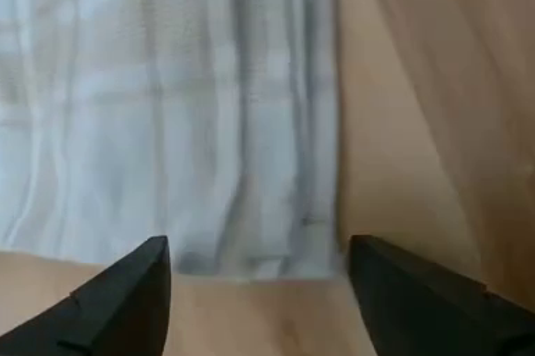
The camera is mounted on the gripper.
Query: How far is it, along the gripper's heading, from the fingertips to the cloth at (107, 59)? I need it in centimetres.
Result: 5.1 cm
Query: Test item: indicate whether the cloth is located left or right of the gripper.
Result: left
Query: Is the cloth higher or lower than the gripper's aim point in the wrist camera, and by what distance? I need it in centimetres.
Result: up 4.4 cm
